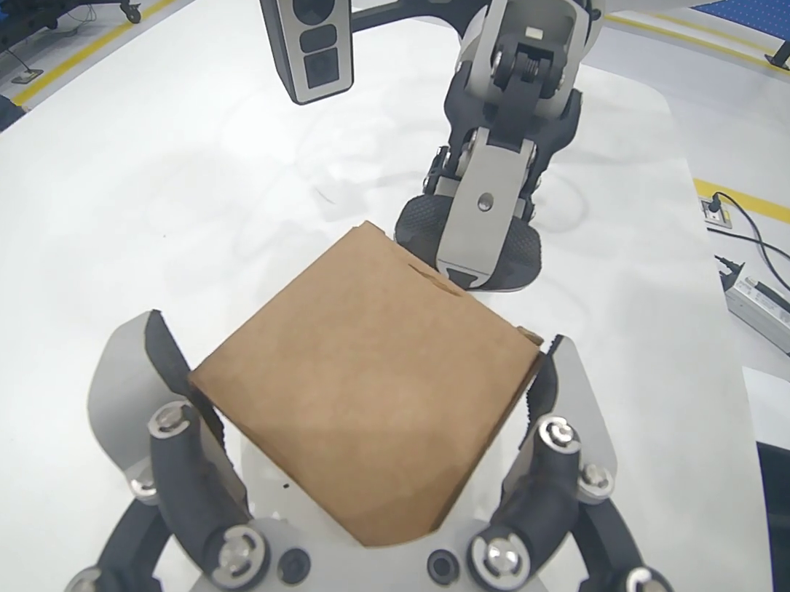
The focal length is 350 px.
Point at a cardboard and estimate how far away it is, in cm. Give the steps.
Pixel: (373, 378)
Edge pixels: (285, 287), (475, 464)
Apparent size = sqrt((475 - 285)^2 + (464 - 287)^2) = 260 px
Physical size ≈ 8.1 cm
Depth = focal length * physical size / apparent size = 350 * 8.1 / 260 = 10.9 cm
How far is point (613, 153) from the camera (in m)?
0.316
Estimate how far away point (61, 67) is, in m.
1.546
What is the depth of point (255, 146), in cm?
27.9
